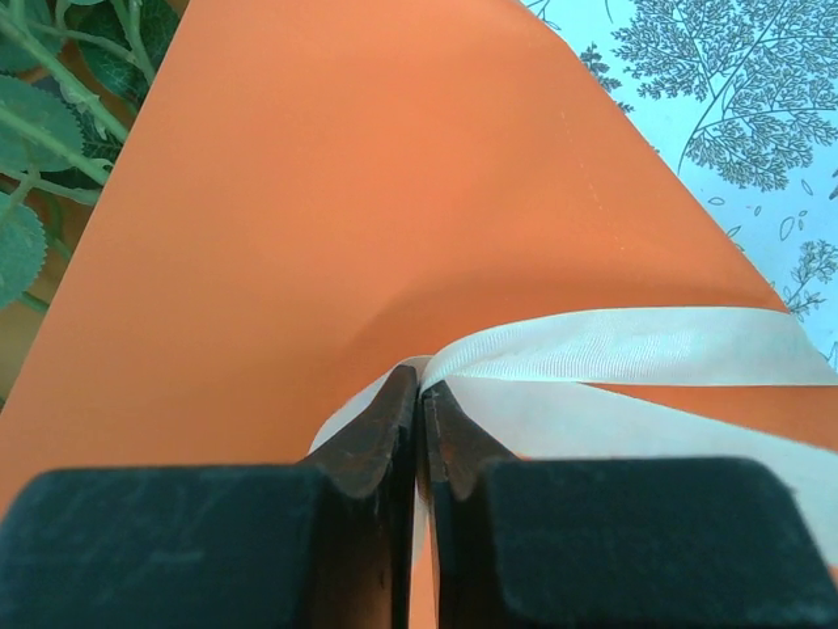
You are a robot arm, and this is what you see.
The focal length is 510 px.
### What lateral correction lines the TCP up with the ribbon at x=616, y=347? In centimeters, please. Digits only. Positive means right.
6

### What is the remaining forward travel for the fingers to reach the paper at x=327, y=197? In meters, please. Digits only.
0.05

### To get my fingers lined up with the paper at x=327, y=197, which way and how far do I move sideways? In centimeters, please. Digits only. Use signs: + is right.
-3

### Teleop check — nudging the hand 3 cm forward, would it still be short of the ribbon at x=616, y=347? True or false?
False

